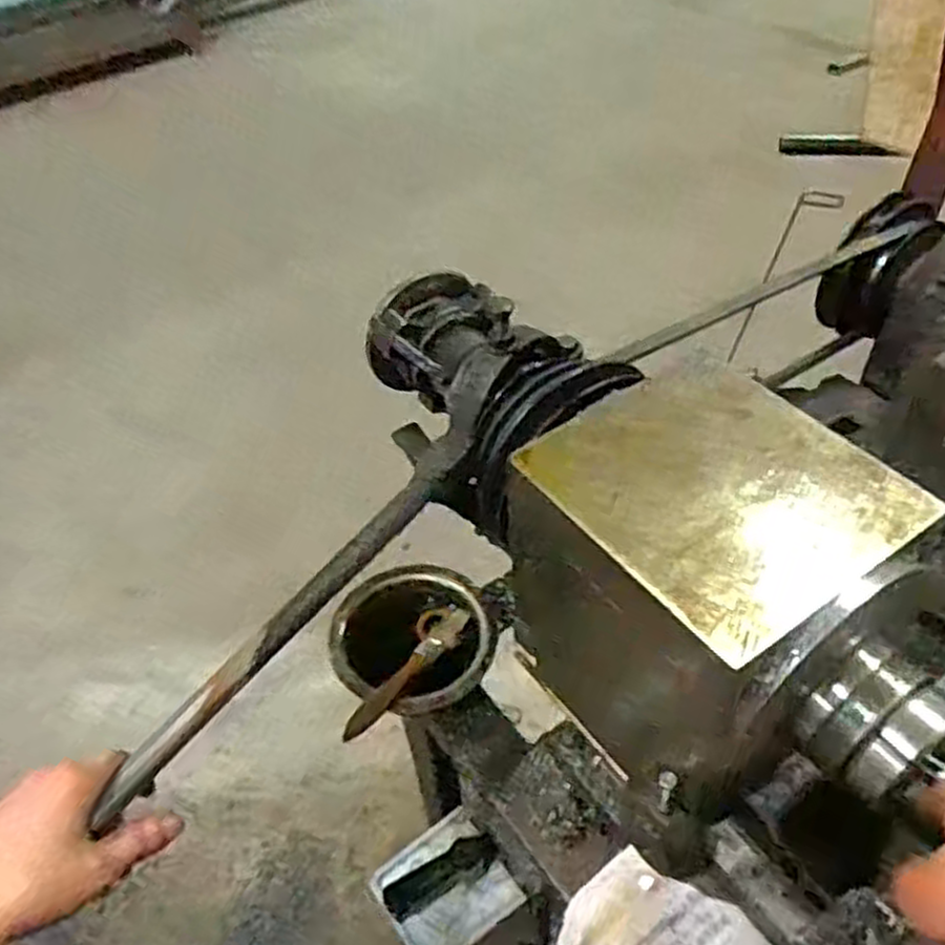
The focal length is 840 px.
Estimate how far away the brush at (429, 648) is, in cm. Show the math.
Edges: (469, 612), (342, 740)
True span across the line of sight ≈ 14.1 cm
Span in the image = √((469 − 342)² + (740 − 612)²) = 180 px
Depth = focal length × true span ÷ span in the image = 840 × 14.1 ÷ 180 = 65.8 cm
